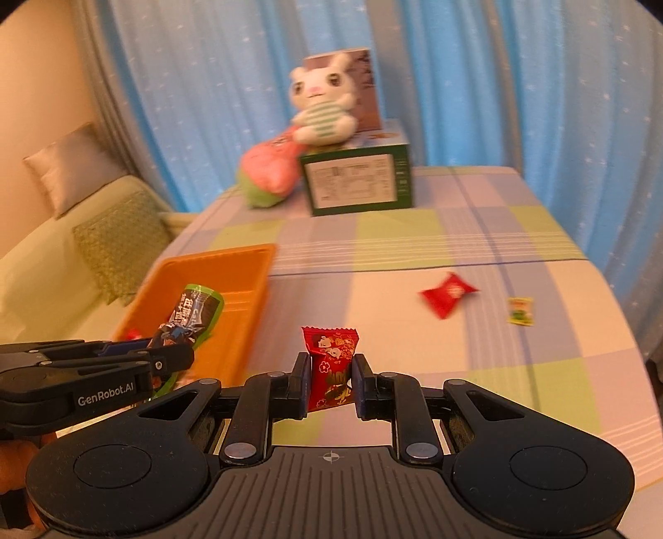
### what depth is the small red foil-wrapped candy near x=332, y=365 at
About 14.0 centimeters.

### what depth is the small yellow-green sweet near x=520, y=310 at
About 33.0 centimeters.

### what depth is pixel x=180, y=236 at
About 66.9 centimeters.

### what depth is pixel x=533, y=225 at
About 45.6 centimeters.

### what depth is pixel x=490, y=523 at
About 3.5 centimeters.

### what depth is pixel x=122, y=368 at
About 12.6 centimeters.

